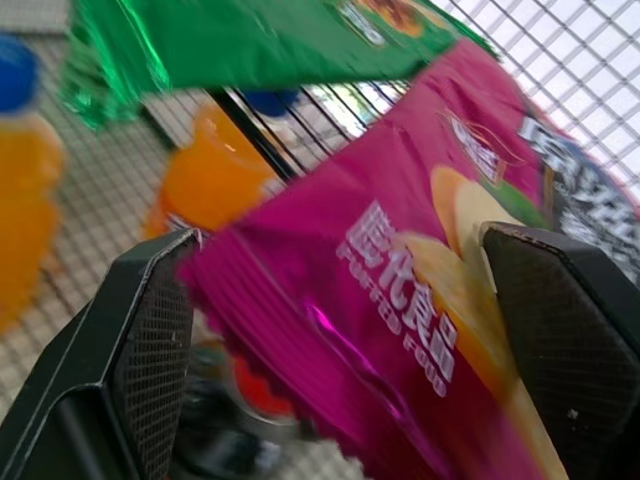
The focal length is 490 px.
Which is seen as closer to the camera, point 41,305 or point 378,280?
point 378,280

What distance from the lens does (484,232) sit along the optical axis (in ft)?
0.364

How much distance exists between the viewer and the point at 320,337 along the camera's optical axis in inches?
3.05

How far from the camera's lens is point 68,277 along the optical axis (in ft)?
0.936

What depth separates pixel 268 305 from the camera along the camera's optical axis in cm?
7.5

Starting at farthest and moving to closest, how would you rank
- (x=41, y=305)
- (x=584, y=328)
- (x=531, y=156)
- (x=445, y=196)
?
(x=41, y=305) → (x=531, y=156) → (x=445, y=196) → (x=584, y=328)

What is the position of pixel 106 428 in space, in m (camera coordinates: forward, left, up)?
(0.061, 0.027, -0.024)

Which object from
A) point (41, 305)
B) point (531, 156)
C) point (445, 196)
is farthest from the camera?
point (41, 305)

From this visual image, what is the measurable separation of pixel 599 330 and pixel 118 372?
6.5 cm

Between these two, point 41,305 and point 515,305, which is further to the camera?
point 41,305

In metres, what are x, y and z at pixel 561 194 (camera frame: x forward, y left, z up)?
(0.163, -0.078, 0.015)

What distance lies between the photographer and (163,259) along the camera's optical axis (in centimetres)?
7.9

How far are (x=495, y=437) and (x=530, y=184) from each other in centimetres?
8.6

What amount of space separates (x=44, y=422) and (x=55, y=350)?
11 mm

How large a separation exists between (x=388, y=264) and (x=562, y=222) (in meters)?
0.084

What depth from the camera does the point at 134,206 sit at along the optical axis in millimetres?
350

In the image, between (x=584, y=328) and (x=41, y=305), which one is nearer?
(x=584, y=328)

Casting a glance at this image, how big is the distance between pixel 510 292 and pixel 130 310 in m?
0.072

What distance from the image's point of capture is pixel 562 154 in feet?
0.593

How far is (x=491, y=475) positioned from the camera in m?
0.084

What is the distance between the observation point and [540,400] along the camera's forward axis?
88 millimetres

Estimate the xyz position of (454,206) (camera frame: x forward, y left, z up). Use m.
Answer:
(0.115, -0.031, 0.008)

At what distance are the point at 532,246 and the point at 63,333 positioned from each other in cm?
7.8
